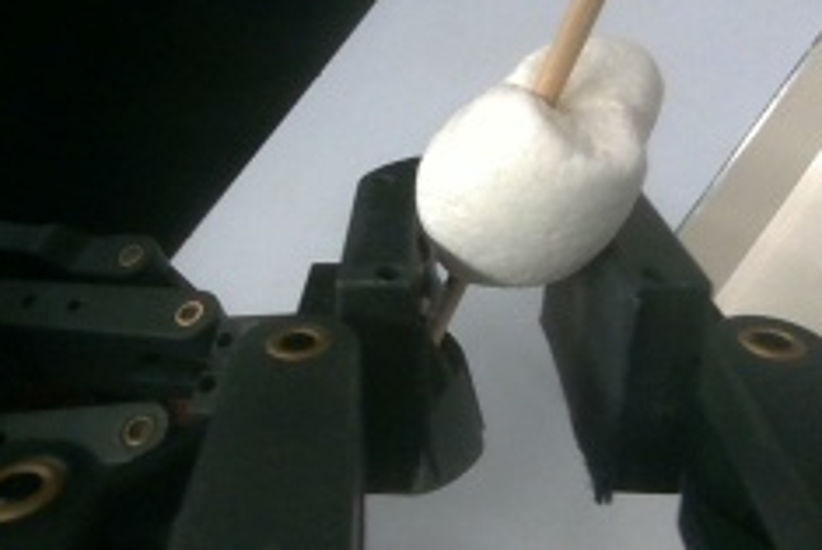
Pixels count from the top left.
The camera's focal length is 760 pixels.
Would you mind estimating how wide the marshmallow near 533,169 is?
20 mm

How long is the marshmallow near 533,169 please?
32 mm

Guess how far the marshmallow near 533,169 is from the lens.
79 mm

